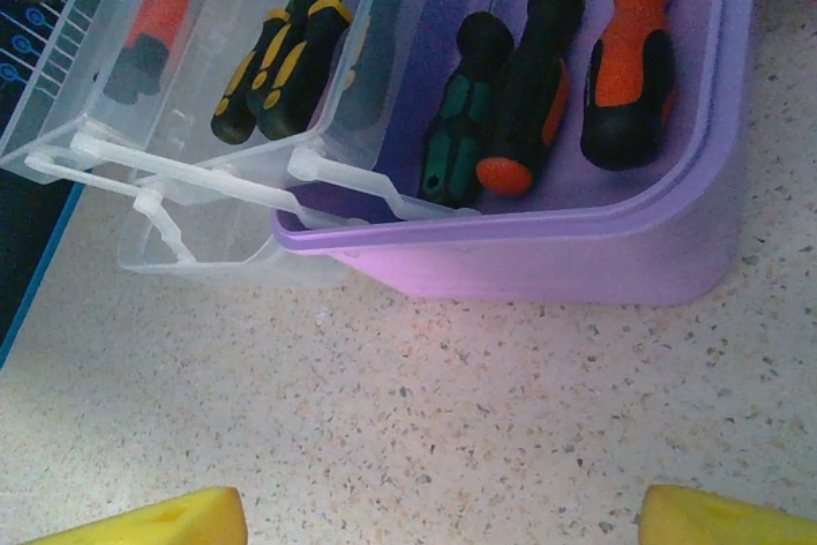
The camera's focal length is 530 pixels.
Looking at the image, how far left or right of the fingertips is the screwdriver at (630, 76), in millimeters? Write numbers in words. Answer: Sixty-four millimetres right.
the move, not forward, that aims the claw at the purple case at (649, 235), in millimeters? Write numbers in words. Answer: Forty-six millimetres right; thirty-seven millimetres up.
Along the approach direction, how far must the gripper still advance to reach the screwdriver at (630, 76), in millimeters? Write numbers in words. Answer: One hundred twenty-seven millimetres.
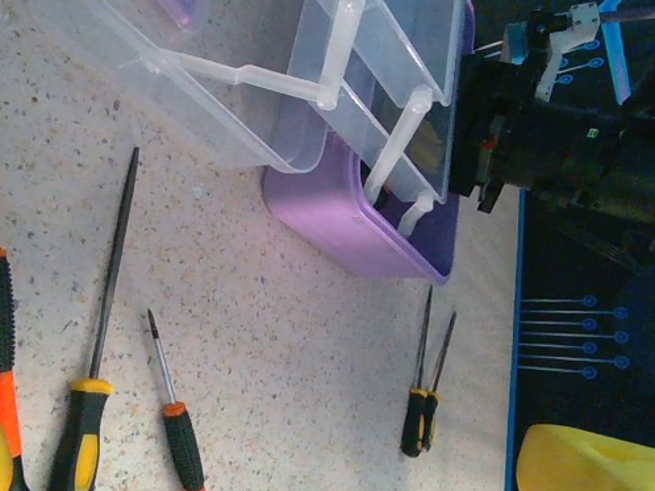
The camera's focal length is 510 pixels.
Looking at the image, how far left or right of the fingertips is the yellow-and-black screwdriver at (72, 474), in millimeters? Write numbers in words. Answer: Seventy-six millimetres left.
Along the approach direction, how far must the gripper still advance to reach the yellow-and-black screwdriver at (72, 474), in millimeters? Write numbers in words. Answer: Seventy-five millimetres.
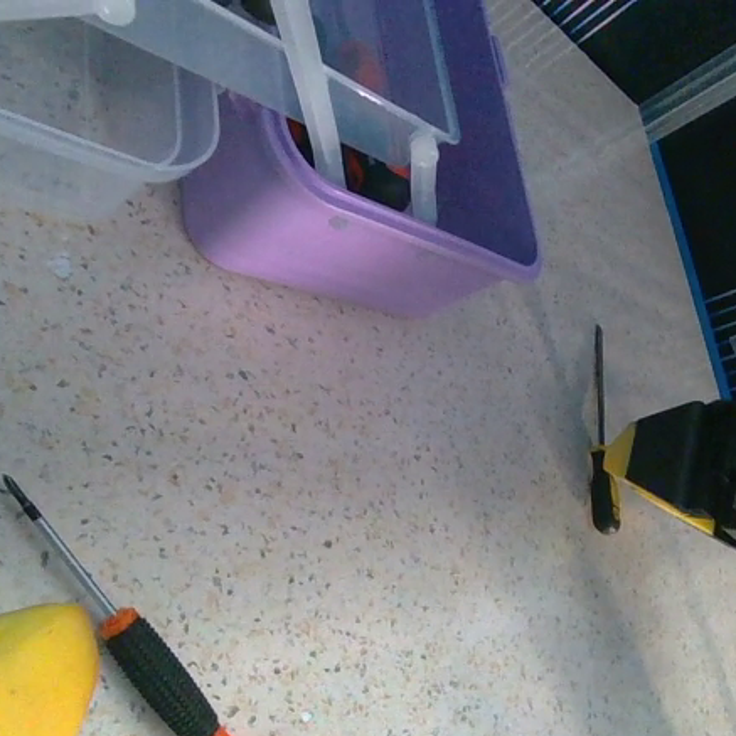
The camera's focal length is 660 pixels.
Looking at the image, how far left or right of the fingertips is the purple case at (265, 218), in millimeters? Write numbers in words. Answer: Fifty-four millimetres left.
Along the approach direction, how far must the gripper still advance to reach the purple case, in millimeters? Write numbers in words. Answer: One hundred sixty-three millimetres.
